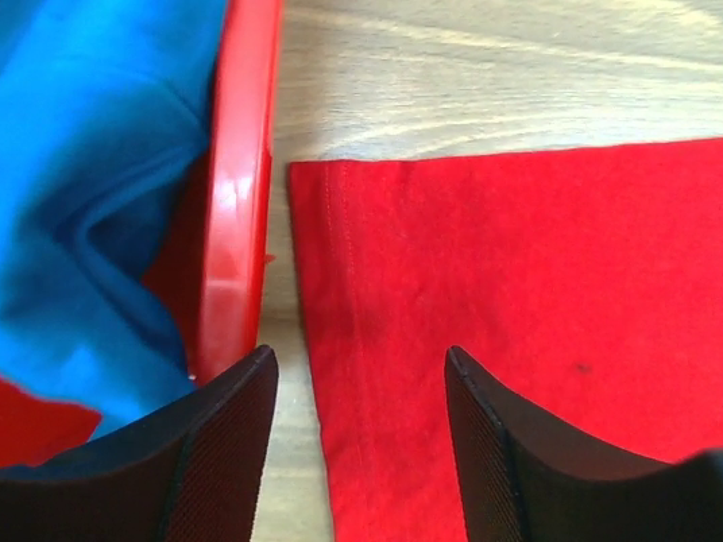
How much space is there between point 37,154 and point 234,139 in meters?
0.04

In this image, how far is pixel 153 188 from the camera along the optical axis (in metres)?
0.14

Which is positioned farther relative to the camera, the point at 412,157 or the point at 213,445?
the point at 412,157

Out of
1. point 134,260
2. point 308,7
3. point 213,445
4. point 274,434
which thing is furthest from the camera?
point 274,434

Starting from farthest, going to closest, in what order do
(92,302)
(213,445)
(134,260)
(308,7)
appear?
(308,7) > (134,260) > (92,302) > (213,445)

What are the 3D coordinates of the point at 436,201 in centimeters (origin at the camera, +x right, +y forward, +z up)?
(3.0, 21.0, 2.7)

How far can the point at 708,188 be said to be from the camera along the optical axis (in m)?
0.21

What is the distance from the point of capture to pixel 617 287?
8.36 inches

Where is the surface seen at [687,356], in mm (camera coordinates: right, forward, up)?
(137, 215, -36)

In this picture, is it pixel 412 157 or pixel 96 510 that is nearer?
pixel 96 510

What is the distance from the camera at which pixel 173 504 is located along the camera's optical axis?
78 mm

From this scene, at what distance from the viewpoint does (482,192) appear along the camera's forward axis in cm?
20.9

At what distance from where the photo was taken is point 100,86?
101mm

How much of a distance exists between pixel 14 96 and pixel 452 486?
0.20 metres

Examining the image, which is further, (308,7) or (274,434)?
(274,434)

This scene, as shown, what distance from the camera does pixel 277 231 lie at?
8.38 inches

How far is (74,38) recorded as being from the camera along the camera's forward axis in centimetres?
10.1

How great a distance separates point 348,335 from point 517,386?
0.07m

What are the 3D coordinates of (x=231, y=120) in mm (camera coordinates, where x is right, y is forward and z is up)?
(-31, 130, 36)

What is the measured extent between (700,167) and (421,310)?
12.6cm

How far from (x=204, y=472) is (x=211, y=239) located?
0.199 feet

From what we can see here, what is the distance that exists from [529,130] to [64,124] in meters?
0.17

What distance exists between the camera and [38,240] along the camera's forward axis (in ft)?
0.33
